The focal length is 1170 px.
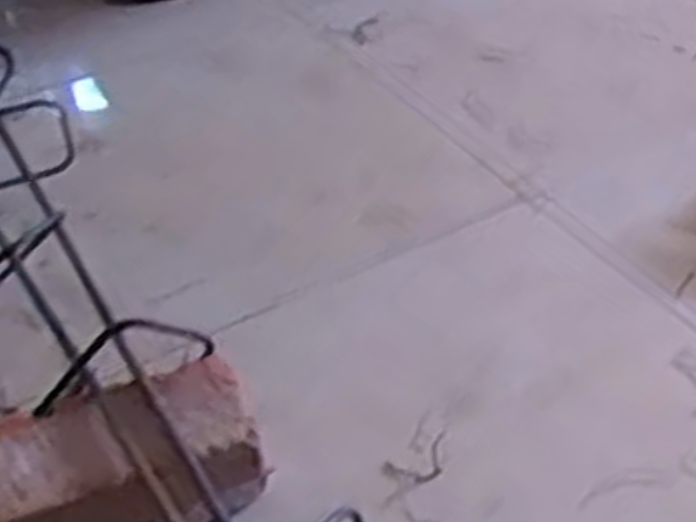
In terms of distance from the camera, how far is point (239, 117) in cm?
120.5

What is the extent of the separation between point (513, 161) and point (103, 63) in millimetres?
438

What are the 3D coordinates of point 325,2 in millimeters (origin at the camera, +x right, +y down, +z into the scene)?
(-27, -308, 1391)

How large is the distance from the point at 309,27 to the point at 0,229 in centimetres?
45.3

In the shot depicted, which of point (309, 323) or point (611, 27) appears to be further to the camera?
point (611, 27)

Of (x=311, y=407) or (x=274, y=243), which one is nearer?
(x=311, y=407)

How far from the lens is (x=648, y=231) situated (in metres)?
1.023

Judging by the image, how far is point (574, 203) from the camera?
1.064m

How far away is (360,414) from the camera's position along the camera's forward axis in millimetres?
871

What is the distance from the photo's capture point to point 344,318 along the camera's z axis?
0.959 m

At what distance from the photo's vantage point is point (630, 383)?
881 mm

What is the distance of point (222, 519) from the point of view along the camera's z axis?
0.794 meters

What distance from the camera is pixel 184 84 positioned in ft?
4.093

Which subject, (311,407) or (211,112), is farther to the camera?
(211,112)

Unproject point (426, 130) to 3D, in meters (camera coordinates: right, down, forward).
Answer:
(0.078, -0.131, 1.168)

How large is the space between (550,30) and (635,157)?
0.287 metres

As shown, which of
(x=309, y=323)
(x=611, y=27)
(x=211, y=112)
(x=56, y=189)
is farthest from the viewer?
(x=611, y=27)

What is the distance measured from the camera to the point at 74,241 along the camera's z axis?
3.196 ft

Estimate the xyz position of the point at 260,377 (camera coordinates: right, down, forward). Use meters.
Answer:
(-0.064, 0.087, 0.901)

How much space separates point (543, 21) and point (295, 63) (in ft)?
0.994

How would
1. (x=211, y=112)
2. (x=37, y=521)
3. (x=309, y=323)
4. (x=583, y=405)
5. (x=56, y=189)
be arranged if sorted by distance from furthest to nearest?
(x=211, y=112), (x=56, y=189), (x=309, y=323), (x=583, y=405), (x=37, y=521)

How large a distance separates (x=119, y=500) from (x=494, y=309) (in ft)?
1.152

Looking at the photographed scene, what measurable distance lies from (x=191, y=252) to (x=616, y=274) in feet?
1.186
